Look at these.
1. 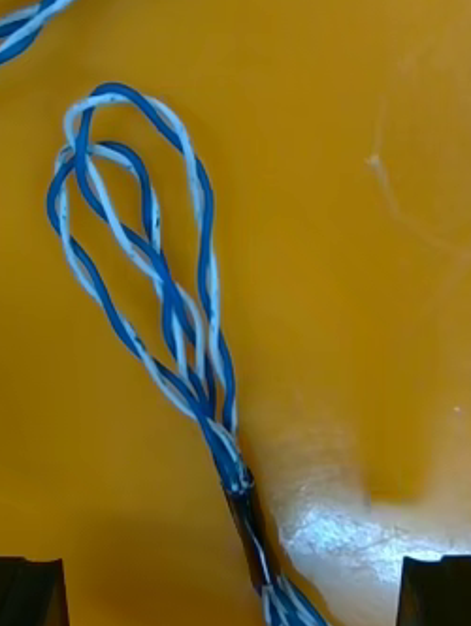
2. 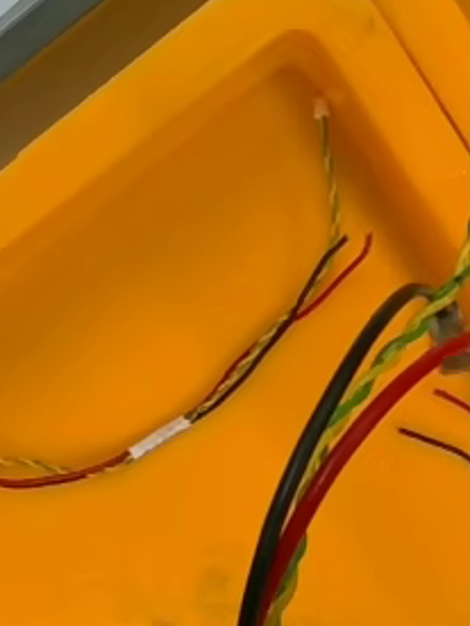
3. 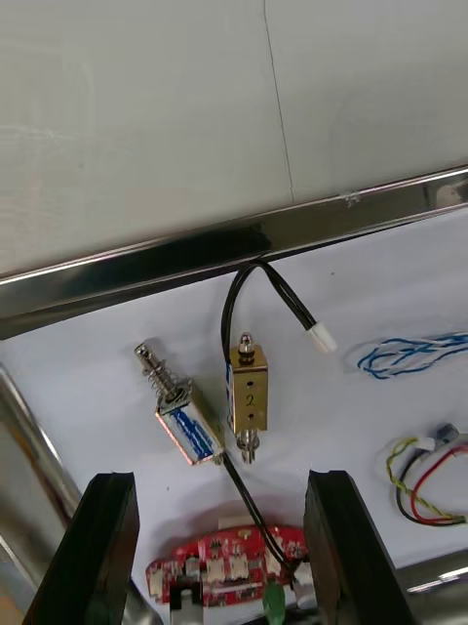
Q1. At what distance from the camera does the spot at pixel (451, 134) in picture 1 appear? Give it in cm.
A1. About 8.9cm from the camera.

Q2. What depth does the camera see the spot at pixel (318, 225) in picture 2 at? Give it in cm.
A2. It's about 29.5cm away.

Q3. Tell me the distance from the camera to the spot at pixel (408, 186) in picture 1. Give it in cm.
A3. 9.2cm or so.

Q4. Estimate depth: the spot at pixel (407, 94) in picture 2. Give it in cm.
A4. Looks like 22.3cm.

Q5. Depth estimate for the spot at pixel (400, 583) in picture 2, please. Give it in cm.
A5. The spot at pixel (400, 583) in picture 2 sits about 32.1cm away.

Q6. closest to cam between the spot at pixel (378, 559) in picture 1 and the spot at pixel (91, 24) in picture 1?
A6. That's the spot at pixel (91, 24) in picture 1.

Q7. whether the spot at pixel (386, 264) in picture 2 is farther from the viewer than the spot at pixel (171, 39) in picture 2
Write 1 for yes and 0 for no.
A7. 1

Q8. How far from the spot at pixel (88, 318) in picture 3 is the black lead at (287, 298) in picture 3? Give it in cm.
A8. 7.3cm

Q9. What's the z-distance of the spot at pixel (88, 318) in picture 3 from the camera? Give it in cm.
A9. Depth: 13.8cm.

